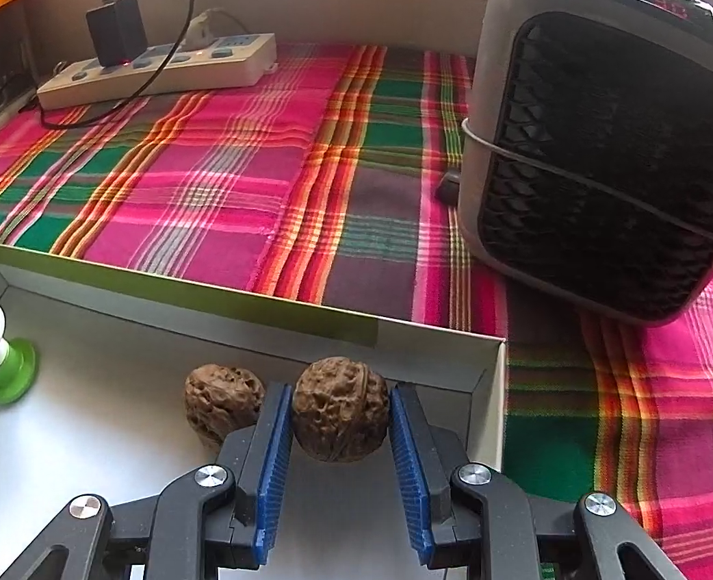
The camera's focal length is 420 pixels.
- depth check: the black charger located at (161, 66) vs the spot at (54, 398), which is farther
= black charger located at (161, 66)
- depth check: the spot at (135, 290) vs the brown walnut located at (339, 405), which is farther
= spot at (135, 290)
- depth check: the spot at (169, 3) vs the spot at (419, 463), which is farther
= spot at (169, 3)
